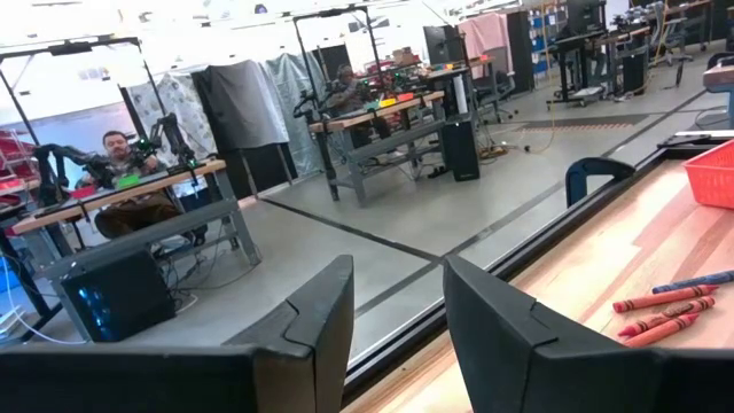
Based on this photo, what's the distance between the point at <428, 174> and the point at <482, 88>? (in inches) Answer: 81.9 in
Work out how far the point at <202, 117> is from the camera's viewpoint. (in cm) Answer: 471.5 cm
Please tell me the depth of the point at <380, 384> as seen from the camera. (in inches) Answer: 13.0 in
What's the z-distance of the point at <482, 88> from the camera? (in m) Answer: 5.340 m
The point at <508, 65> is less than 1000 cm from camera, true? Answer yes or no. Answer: yes
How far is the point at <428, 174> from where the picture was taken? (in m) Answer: 4.102 m
